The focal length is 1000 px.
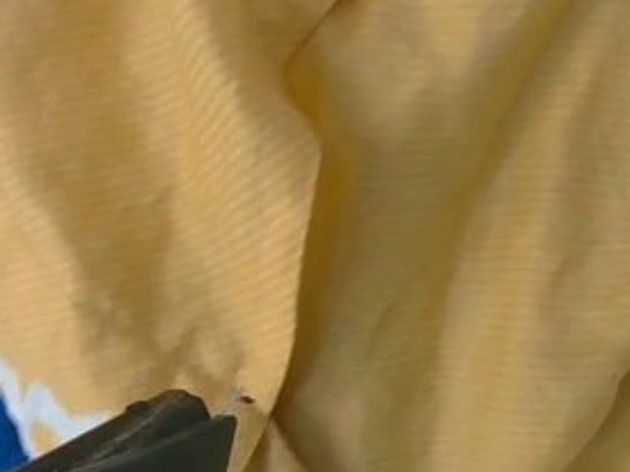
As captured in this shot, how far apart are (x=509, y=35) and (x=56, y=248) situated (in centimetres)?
10.1

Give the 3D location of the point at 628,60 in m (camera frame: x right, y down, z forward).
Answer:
(0.067, -0.038, 0.207)

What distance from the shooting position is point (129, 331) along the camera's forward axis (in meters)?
0.217

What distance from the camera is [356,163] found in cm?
20.4

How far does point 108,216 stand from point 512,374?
0.293 feet

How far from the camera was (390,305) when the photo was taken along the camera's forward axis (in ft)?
0.695

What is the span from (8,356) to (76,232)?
37 mm

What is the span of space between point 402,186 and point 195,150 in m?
0.041

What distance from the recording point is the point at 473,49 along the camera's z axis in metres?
0.197

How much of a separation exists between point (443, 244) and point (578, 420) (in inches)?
1.86

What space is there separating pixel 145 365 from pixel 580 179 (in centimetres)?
9.9

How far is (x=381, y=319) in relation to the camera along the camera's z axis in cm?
21.4

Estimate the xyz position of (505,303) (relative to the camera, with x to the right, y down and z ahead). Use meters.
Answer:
(0.041, 0.014, 0.210)

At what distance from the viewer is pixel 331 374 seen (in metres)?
0.220

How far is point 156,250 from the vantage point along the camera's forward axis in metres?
0.215

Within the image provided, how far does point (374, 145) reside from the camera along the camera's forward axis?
20.2cm

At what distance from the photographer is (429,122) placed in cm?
20.2

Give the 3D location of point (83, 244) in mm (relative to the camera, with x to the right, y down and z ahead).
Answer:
(-46, 2, 216)
